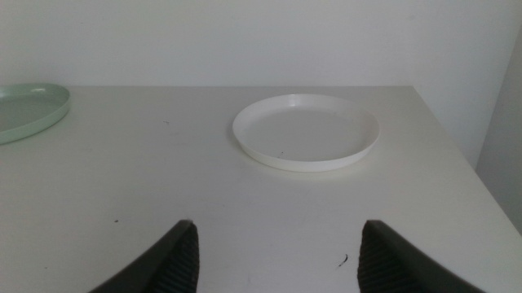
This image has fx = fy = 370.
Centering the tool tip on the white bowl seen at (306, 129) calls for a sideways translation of 52 mm right.
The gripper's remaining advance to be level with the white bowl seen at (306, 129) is 369 mm.
